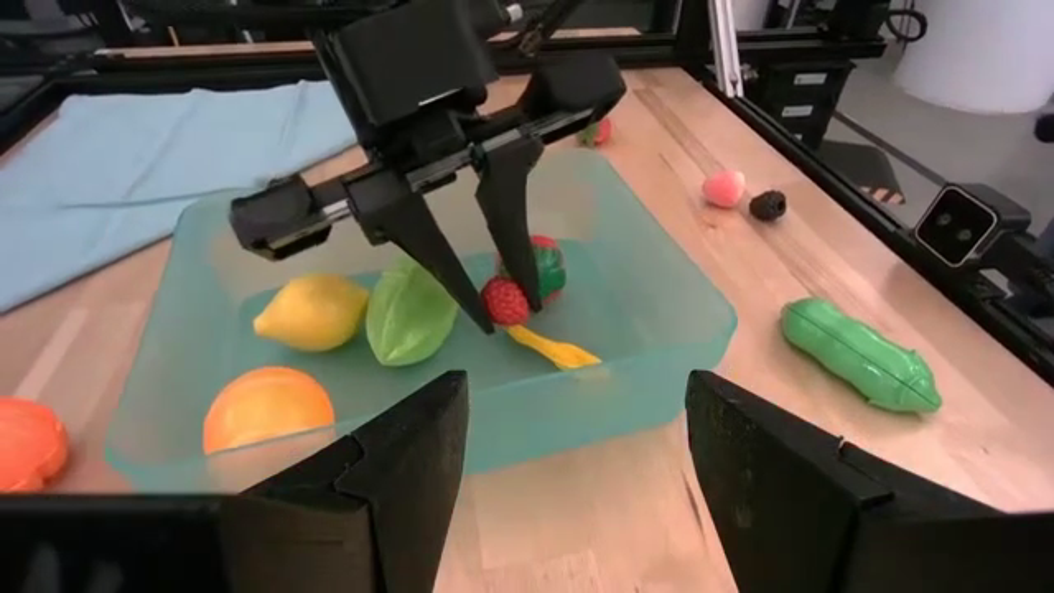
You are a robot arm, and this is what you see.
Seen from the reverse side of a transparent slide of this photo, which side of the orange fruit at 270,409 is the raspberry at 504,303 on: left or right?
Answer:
left
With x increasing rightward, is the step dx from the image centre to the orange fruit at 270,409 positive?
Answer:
no
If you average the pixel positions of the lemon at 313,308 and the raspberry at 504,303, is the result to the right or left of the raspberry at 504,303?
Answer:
left
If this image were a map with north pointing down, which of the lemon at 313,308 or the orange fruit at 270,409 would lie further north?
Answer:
the orange fruit
